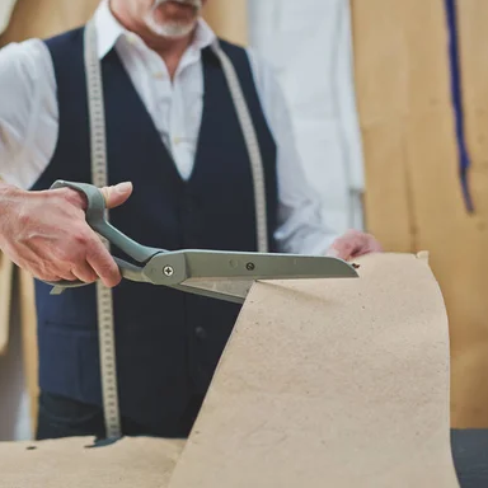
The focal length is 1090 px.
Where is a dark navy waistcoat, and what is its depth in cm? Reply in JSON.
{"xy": [154, 219], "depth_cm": 150.8}
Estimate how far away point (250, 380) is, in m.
1.115
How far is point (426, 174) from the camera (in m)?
1.904
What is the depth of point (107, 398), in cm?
150.2
